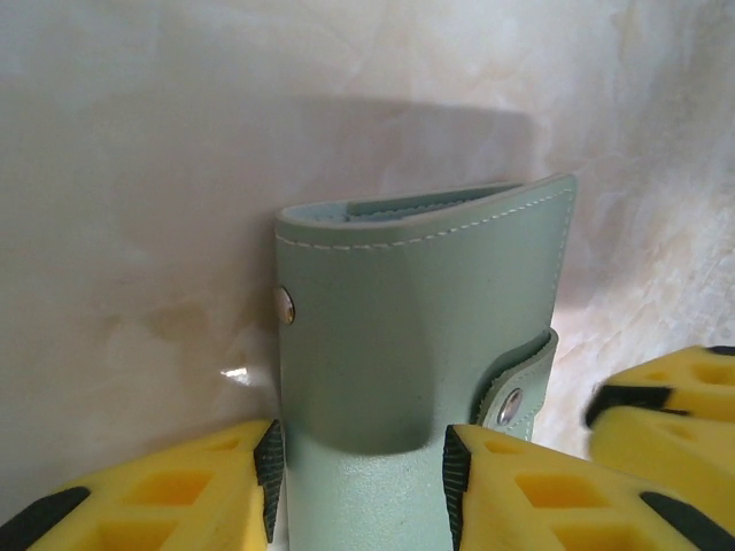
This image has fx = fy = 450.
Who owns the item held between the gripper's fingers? I can't tell from the photo who owns it.
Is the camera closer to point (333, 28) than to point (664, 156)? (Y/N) Y
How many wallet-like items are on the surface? Just one.
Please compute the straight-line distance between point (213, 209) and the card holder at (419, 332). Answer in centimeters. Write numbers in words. four centimetres
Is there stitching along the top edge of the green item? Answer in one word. Yes
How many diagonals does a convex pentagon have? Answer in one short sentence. A convex pentagon has five diagonals.
